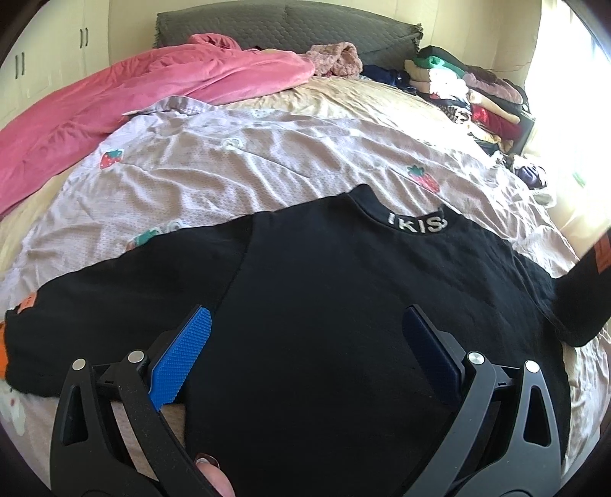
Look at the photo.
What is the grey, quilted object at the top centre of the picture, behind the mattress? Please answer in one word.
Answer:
Headboard.
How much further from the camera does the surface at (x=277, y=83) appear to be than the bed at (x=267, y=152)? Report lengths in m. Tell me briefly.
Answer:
0.376 metres behind.
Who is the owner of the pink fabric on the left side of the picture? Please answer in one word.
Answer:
Unknown.
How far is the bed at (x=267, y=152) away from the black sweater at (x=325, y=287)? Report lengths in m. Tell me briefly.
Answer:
Roughly 0.220 metres in a straight line.
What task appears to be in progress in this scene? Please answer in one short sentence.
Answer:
Laundry appears to be in the process of being folded.
